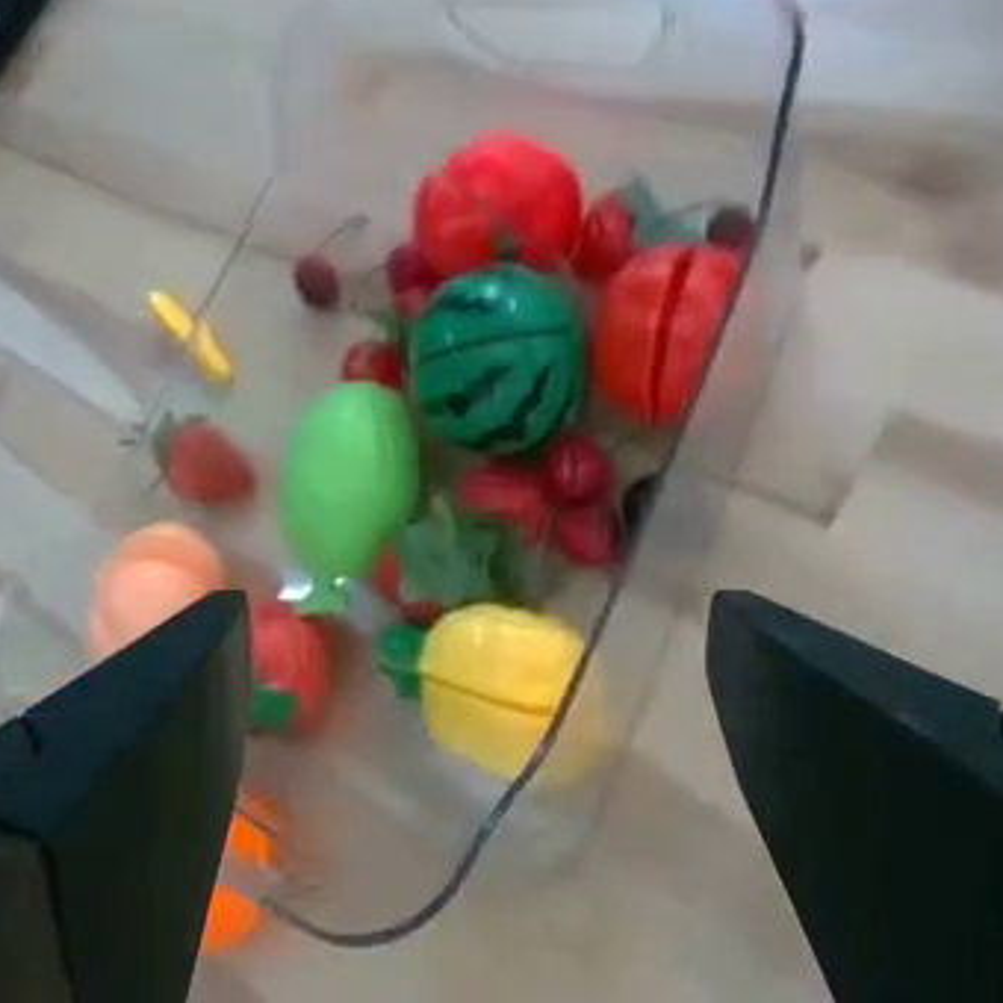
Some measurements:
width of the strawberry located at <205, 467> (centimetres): 4.2
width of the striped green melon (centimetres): 5.6
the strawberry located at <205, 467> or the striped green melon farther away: strawberry
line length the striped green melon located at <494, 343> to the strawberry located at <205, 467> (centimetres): 14.3
